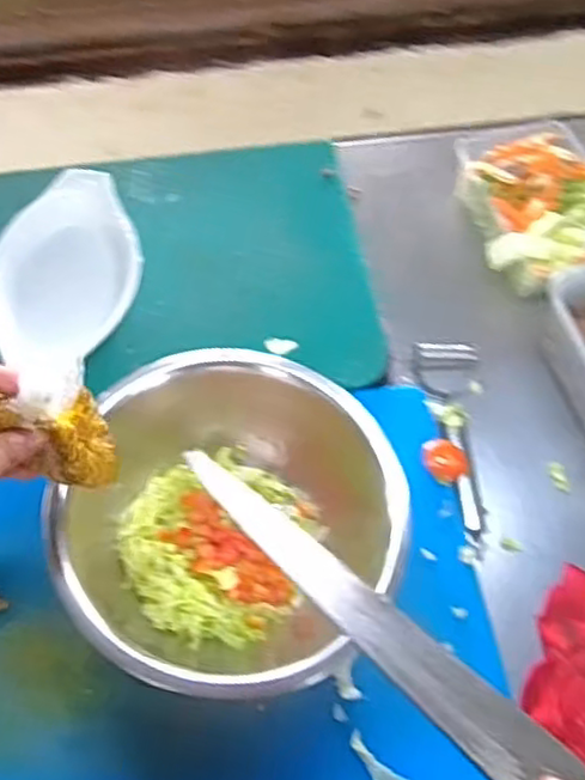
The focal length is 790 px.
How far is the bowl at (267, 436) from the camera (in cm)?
55.5
